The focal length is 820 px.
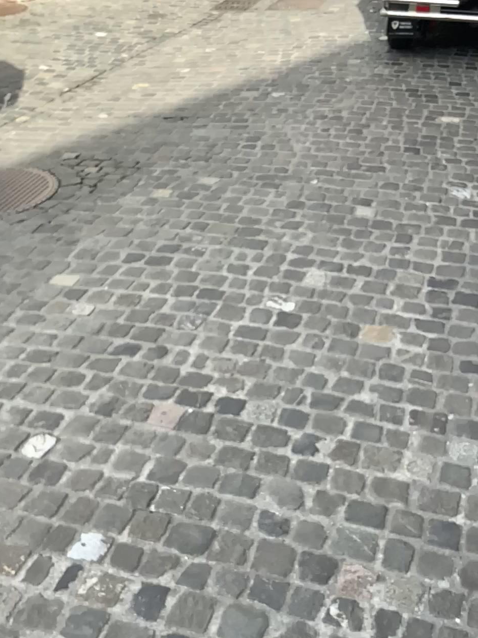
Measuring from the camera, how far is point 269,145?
4423mm

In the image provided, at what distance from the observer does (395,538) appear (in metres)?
1.98

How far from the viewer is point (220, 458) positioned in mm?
2242

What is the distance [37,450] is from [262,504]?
666 mm

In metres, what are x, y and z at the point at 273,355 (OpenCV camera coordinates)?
(0.11, 0.12, 2.68)

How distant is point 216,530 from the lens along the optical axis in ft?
6.58

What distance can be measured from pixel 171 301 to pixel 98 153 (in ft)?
5.88

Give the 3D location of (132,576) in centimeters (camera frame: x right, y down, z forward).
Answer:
(-25, 60, 188)

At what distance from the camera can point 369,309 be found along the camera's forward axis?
2.94 metres

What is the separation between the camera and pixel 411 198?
12.4 ft

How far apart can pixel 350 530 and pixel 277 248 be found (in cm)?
159

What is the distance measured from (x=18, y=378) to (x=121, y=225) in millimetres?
1182

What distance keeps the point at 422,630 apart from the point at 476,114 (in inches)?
148

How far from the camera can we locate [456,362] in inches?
104

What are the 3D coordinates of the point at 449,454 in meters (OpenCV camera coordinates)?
(0.58, 0.38, 2.24)

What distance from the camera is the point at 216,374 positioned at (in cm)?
260

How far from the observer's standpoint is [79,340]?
280cm
